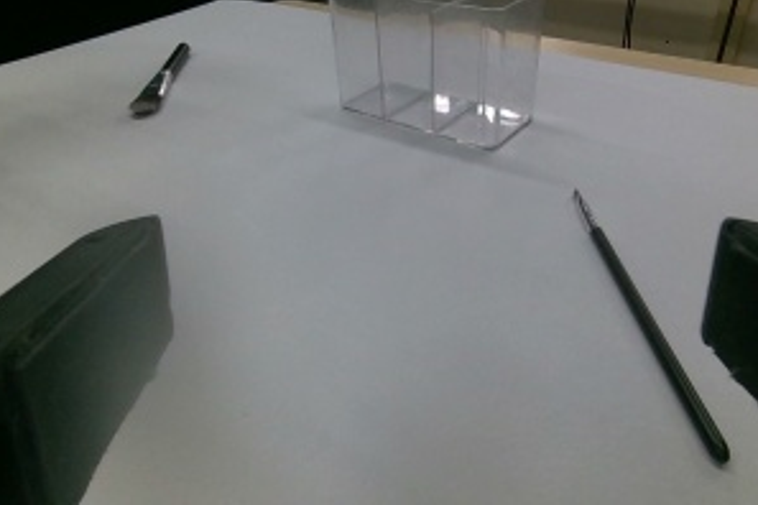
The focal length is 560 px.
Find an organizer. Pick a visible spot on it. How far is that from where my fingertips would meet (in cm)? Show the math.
Where the fingertips would meet: at (428, 230), depth: about 11.2 cm
Organizer: at (435, 11), depth: about 30.9 cm
Ahead = object depth - fingertip depth = 30.9 - 11.2 = 19.7 cm
Right of the fingertips: about 1.9 cm
Down from the fingertips: about -11.0 cm
Straight-line distance = sqrt(ahead^2 + right^2 + down^2) = sqrt(19.7^2 + 1.9^2 + (-11.0)^2) = 22.6 cm
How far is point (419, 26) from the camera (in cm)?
32.1
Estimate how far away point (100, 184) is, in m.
0.334
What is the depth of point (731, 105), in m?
0.366
